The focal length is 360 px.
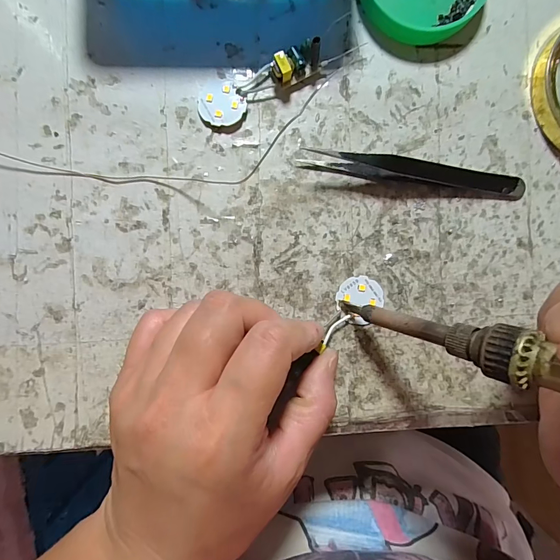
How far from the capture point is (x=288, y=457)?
0.482 ft

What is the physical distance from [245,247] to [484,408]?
14.7 centimetres

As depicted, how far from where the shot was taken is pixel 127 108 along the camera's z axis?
6.96 inches

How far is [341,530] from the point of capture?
23.9 cm

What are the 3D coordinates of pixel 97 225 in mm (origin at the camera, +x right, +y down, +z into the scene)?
(-89, -27, 177)

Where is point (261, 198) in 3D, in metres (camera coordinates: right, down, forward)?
(-0.009, -0.041, 0.180)

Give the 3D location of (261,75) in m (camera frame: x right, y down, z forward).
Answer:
(-0.009, -0.101, 0.179)

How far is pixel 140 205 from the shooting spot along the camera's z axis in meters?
0.178

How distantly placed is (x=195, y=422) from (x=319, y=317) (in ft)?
0.273

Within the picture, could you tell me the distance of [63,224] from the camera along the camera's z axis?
17.6cm

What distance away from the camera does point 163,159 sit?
179 mm

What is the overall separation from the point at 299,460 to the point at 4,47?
23.6cm

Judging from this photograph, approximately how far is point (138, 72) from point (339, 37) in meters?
0.102

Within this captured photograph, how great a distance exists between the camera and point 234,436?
11.8cm

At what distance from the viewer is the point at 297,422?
153 millimetres

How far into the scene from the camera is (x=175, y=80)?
178mm

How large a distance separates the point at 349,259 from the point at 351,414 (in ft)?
0.257
